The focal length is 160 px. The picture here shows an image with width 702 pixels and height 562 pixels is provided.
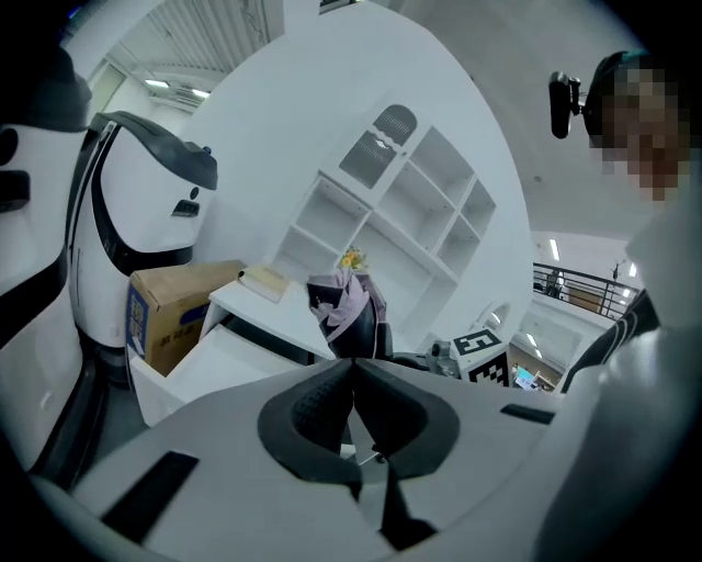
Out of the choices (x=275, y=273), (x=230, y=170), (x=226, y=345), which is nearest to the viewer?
(x=226, y=345)

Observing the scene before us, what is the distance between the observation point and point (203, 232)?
32.24 inches

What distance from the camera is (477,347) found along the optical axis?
0.158 m

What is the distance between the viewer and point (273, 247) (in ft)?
2.398

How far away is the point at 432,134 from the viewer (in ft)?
2.436

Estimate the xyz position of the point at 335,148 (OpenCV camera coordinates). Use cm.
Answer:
(-7.4, -60.3, 64.4)

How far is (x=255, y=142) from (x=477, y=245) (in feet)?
5.152

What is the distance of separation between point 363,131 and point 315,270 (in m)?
0.804

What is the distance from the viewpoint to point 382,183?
0.720 metres

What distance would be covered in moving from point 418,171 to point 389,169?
174mm

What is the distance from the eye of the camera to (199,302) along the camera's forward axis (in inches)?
17.39

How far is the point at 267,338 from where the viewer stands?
0.626 m

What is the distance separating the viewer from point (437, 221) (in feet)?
3.098

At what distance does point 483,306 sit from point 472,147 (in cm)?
147.2

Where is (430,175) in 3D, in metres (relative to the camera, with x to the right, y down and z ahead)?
(0.558, -0.738, 0.988)

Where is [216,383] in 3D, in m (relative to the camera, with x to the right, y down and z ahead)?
(-0.325, 0.252, 0.294)

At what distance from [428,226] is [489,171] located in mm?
970

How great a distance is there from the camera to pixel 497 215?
3.873 feet

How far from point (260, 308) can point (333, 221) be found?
688 mm

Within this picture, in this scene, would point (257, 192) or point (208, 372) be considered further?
point (257, 192)

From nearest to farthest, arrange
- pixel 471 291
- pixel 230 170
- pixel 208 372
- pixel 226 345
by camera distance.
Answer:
pixel 208 372 < pixel 226 345 < pixel 230 170 < pixel 471 291

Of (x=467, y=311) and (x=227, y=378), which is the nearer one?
(x=227, y=378)

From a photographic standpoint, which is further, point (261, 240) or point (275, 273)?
point (261, 240)
